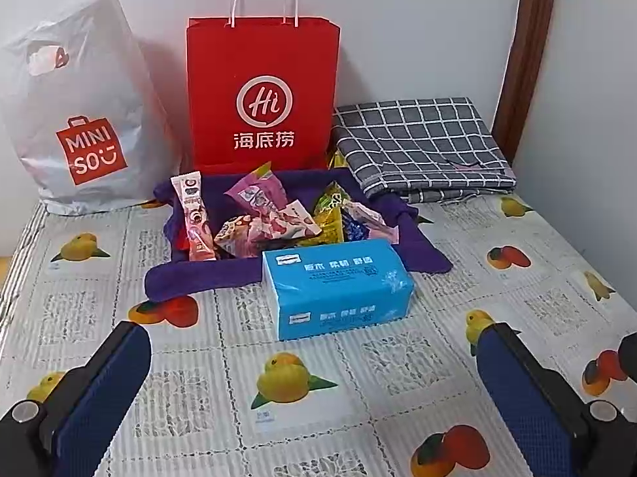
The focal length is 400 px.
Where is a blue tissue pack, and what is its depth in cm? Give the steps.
Position in the image: (337, 287)
Edges: (334, 243), (347, 330)
Span in pixels = sqrt((347 - 334)^2 + (330 - 243)^2) = 88 px
True span ≈ 10.0 cm
Depth = focal length * true span / span in pixels = 400 * 10.0 / 88 = 45.5 cm
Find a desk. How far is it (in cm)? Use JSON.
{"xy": [320, 411], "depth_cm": 34.8}
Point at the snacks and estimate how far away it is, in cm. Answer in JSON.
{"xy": [268, 219], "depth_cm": 50.4}
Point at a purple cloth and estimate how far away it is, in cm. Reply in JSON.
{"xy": [203, 274], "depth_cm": 46.1}
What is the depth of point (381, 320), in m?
0.45
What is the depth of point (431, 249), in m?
0.53
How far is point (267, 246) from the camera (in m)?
0.49
